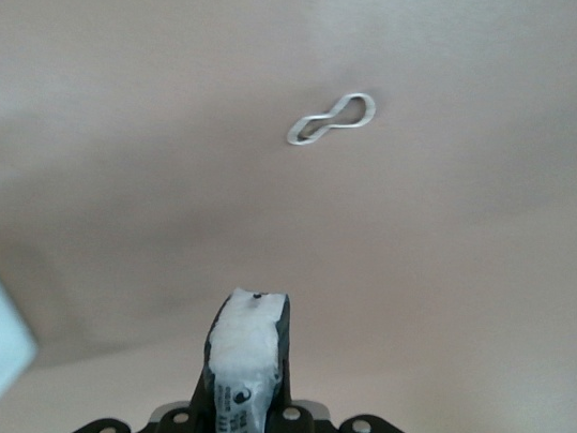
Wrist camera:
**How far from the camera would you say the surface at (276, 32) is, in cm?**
33.4 cm

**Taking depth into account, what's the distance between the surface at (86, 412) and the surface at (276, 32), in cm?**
48.9 cm

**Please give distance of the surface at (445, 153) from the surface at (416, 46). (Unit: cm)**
9.2 cm

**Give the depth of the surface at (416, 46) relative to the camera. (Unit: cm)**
33.4 cm

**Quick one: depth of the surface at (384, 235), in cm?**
39.3 cm

